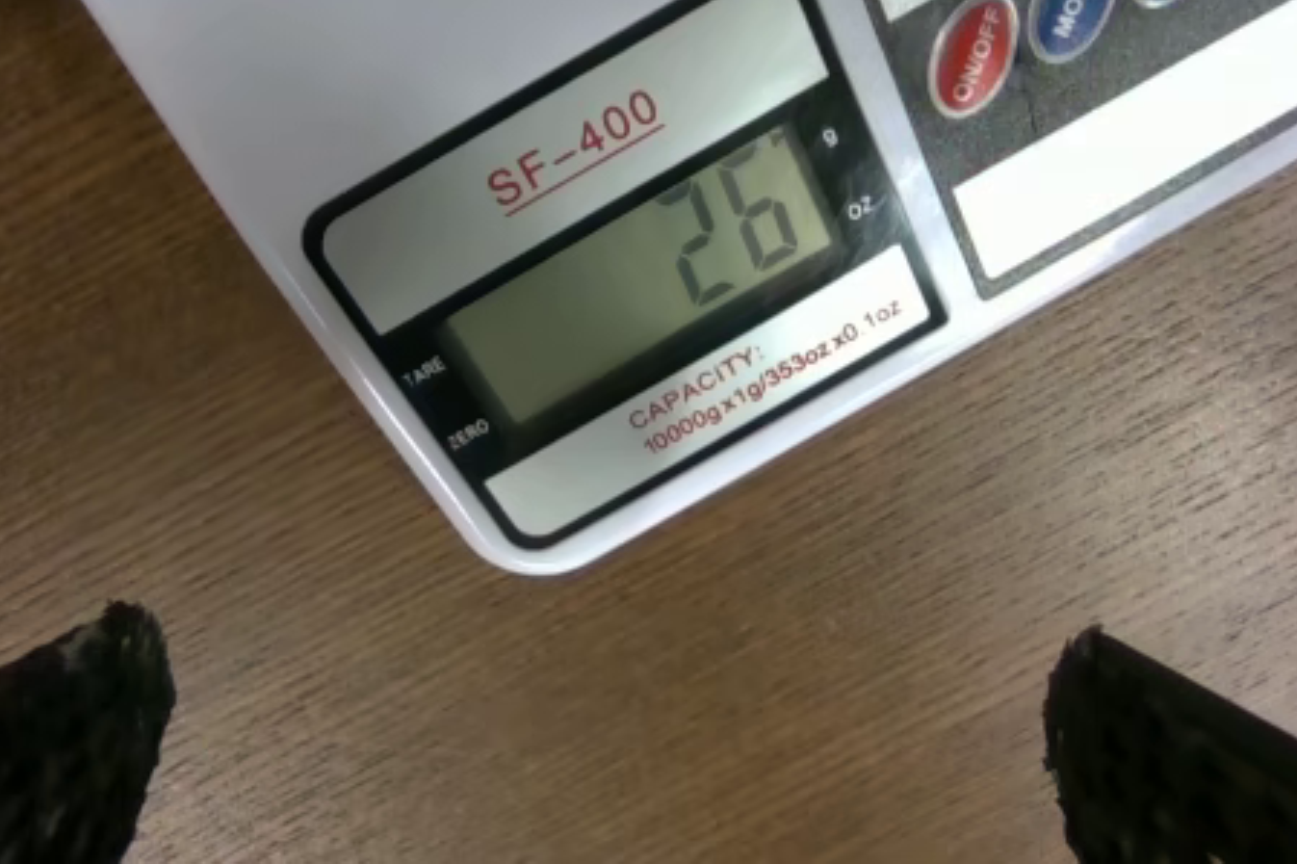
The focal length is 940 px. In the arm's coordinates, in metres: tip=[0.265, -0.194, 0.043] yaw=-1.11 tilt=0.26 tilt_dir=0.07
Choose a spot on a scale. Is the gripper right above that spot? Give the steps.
Scale: at (671, 111)
Where the gripper would land: (592, 529)
Error right in the picture ≈ 0.009 m
Error up in the picture ≈ 0.057 m
Picture right, in the arm's axes = (cos(yaw), sin(yaw)) = (cos(-1.11), sin(-1.11)) = (0.445, -0.896)
Picture up, in the arm's axes = (-sin(yaw), cos(yaw)) = (0.896, 0.445)
Move = error right × picture right + error up × picture up = 0.009 × (0.445, -0.896) + 0.057 × (0.896, 0.445) = (0.055, 0.017) m
Target = tip + move = (0.265, -0.194) + (0.055, 0.017) = (0.320, -0.177) m
Distance to move = √(0.055² + 0.017²) = 0.058 m
Lined up (within 0.02 m)? 0.058 ≥ 0.02, so no
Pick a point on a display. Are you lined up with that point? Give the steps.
Display: at (729, 229)
Where the gripper would land: (592, 529)
Error right in the picture ≈ 0.017 m
Error up in the picture ≈ 0.042 m
Picture right, in the arm's axes = (cos(yaw), sin(yaw)) = (cos(-1.11), sin(-1.11)) = (0.445, -0.896)
Picture up, in the arm's axes = (-sin(yaw), cos(yaw)) = (0.896, 0.445)
Move = error right × picture right + error up × picture up = 0.017 × (0.445, -0.896) + 0.042 × (0.896, 0.445) = (0.045, 0.003) m
Target = tip + move = (0.265, -0.194) + (0.045, 0.003) = (0.310, -0.191) m
Distance to move = √(0.045² + 0.003²) = 0.045 m
Lined up (within 0.02 m)? 0.045 ≥ 0.02, so no
